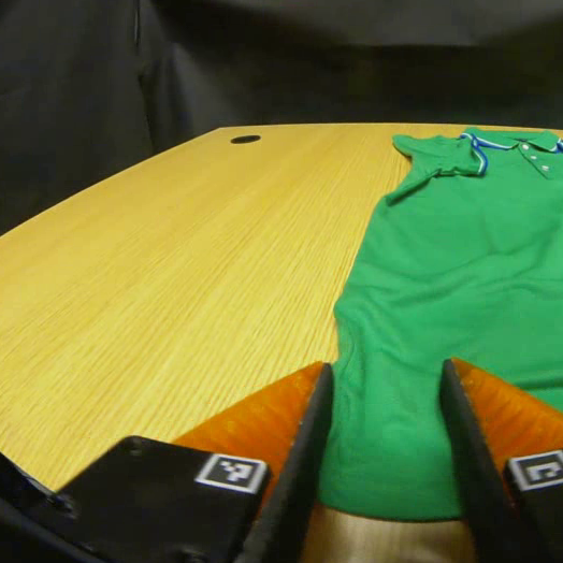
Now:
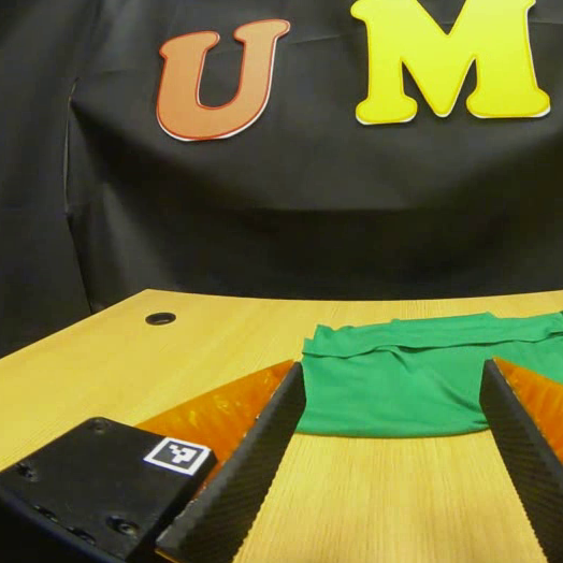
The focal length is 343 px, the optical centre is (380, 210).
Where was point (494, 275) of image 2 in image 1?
[542, 113]
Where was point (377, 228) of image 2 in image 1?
[446, 64]
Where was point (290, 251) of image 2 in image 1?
[369, 83]
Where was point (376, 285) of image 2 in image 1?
[443, 113]
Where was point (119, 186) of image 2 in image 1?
[199, 43]
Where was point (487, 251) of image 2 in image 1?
[537, 92]
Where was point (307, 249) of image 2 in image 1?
[385, 81]
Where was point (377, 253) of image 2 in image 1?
[445, 84]
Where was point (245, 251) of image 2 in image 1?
[327, 85]
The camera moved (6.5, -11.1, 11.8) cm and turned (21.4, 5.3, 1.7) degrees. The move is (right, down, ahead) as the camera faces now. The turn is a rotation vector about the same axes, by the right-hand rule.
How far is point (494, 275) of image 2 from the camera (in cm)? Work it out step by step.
Match in image 1: (542, 113)
Lens distortion: too large to triangulate
Depth by eye ≈ 55.3 cm
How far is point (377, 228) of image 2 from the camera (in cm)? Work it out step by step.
Match in image 1: (446, 64)
Lens distortion: too large to triangulate
Depth by eye ≈ 55.2 cm
